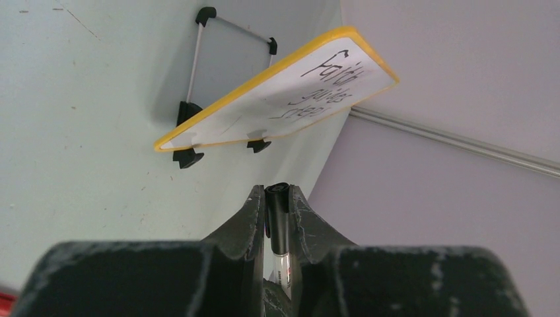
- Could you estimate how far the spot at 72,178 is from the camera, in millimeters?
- approximately 240 mm
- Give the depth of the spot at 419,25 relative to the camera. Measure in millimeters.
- approximately 534 mm
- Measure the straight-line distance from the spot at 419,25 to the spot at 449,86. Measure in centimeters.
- approximately 18.3 cm
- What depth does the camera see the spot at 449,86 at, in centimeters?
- approximately 64.0 cm
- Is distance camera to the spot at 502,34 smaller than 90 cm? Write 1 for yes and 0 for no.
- 1
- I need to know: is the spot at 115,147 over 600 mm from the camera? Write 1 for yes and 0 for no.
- 0
